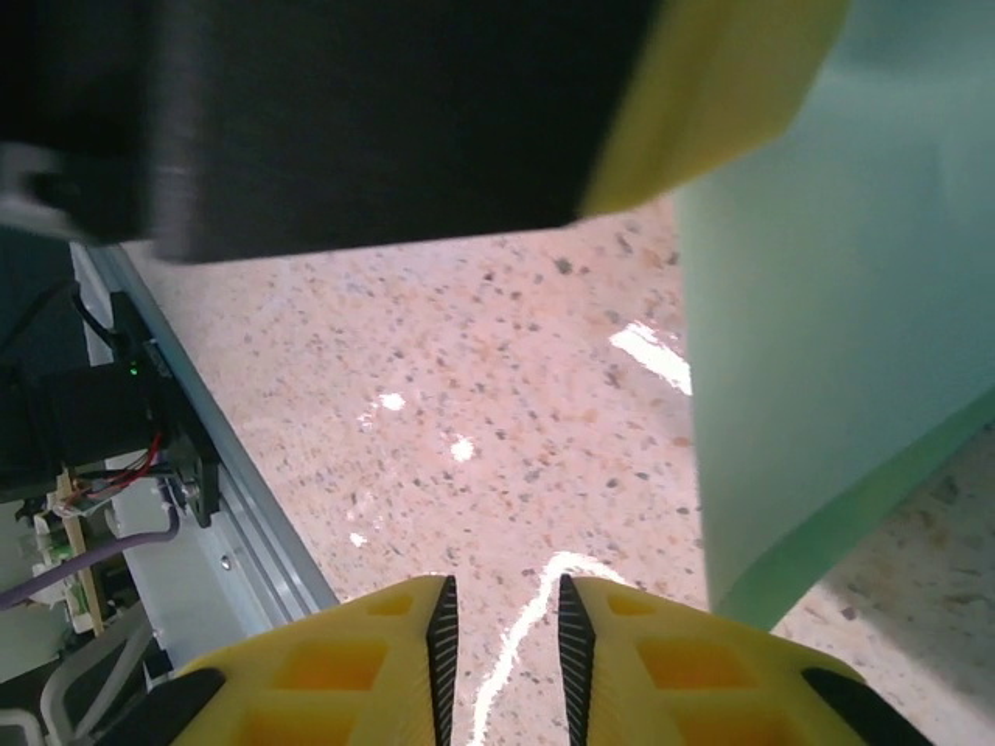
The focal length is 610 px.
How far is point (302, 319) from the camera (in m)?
0.223
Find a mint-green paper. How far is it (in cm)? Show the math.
Pixel: (837, 249)
Opposite edges: (835, 48), (835, 561)
Span in the image = 561 - 48 = 513 px
Real span ≈ 7.3 cm
Depth = focal length · real span / span in the image = 610 · 7.3 / 513 = 8.7 cm
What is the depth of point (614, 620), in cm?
7.3
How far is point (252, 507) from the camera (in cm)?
32.7
